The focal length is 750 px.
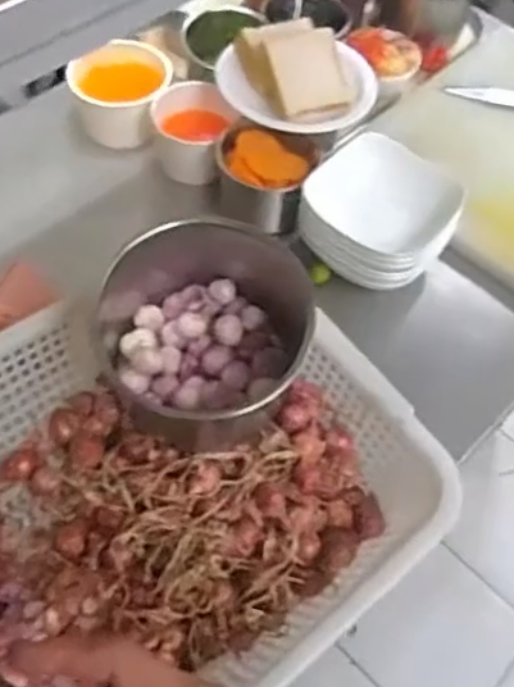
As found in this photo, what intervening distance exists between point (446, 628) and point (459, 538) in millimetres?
174

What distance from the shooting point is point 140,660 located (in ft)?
1.17

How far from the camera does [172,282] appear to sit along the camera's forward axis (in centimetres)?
73.5

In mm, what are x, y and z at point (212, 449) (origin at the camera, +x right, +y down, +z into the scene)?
(-39, 88, 662)

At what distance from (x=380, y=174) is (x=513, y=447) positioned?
99.4 centimetres

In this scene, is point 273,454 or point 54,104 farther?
point 54,104

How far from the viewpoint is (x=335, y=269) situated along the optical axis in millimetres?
808

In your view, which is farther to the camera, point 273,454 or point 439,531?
point 273,454

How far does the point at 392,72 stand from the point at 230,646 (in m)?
0.72

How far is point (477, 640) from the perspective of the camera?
60.59 inches

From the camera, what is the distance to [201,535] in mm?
621

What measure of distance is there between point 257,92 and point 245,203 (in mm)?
130

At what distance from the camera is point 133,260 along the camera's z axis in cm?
75.2

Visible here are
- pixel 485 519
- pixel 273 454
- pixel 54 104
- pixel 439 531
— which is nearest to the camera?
pixel 439 531

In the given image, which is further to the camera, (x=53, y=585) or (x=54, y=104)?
(x=54, y=104)

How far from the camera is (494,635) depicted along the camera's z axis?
1.52m

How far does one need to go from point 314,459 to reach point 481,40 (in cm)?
72.9

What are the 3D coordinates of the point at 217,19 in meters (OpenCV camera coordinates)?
(-0.051, -0.416, 0.923)

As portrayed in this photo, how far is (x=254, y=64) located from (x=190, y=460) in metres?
0.47

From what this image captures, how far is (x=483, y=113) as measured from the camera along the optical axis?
97.8 cm

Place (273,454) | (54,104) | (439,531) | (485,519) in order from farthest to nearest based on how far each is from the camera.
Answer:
(485,519) → (54,104) → (273,454) → (439,531)

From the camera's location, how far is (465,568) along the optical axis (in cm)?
159.5

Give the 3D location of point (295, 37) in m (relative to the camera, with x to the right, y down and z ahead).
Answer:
(0.043, -0.348, 0.820)
